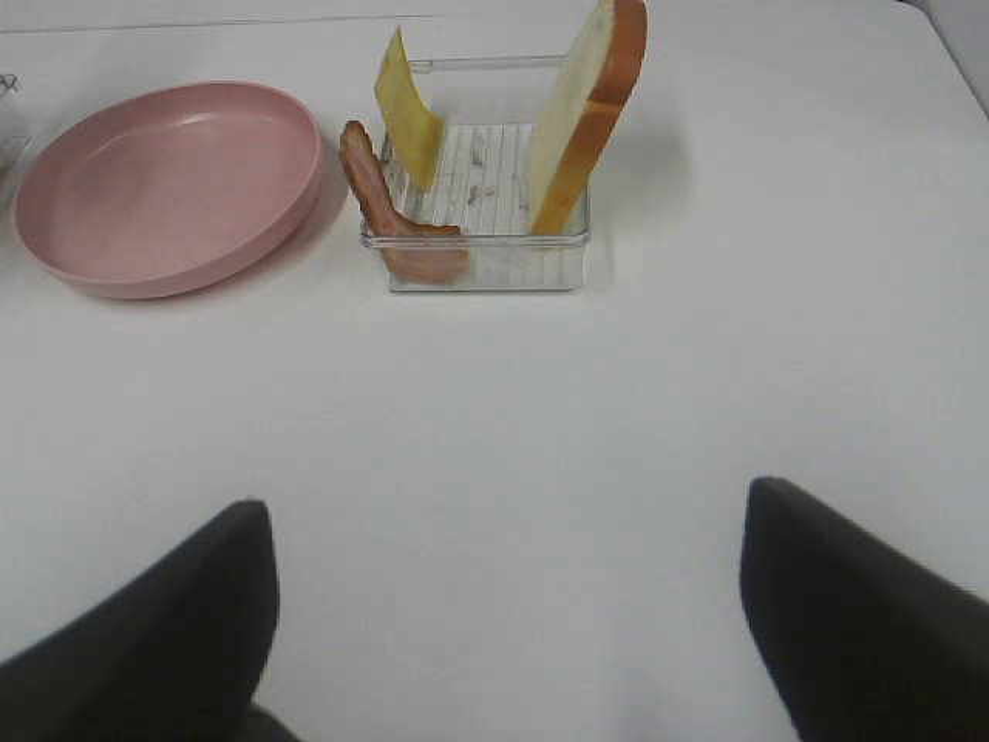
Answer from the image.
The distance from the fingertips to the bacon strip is 0.352 meters.
